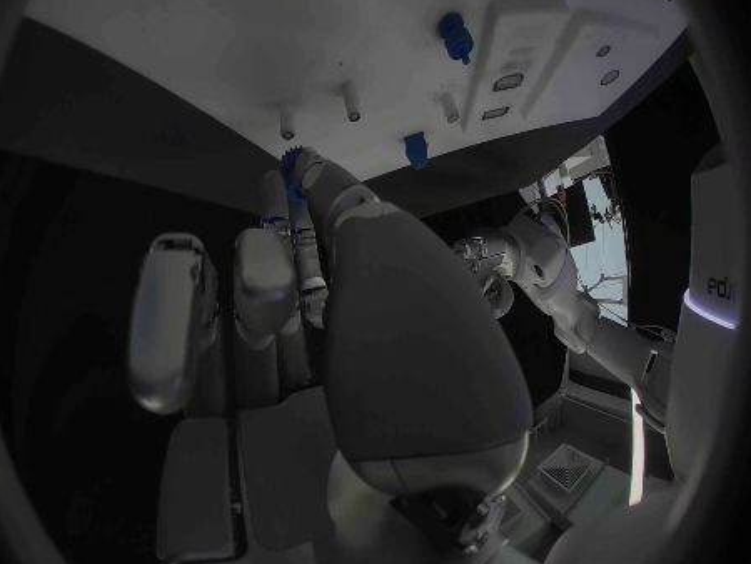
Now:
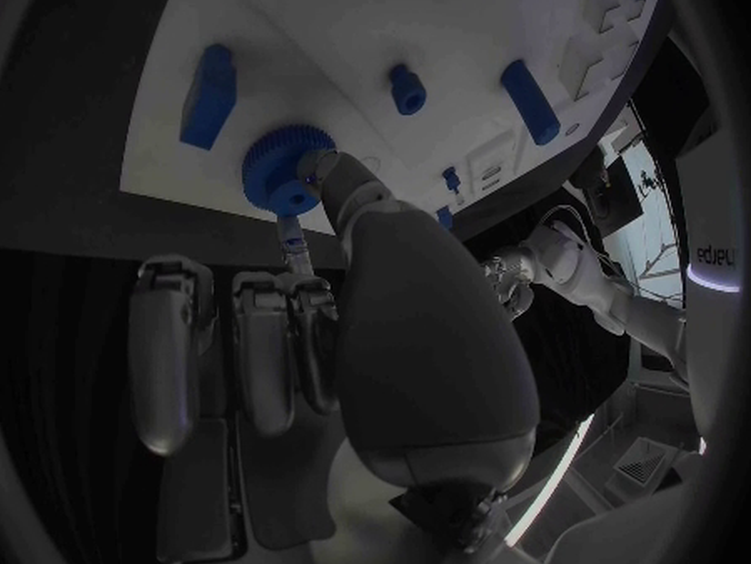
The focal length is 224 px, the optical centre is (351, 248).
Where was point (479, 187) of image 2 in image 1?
[480, 109]
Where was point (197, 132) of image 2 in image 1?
moved
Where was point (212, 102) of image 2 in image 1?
moved
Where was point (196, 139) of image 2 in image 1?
moved
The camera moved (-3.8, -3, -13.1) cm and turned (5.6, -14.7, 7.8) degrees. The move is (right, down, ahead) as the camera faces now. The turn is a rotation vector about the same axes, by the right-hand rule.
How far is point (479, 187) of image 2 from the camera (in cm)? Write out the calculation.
Same point in image 1: (480, 109)
Lens distortion: too large to triangulate
Depth ~ 26.3 cm
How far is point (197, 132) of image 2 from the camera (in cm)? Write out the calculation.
Same point in image 1: it moved, so can't triangulate
Depth ~ 6.1 cm
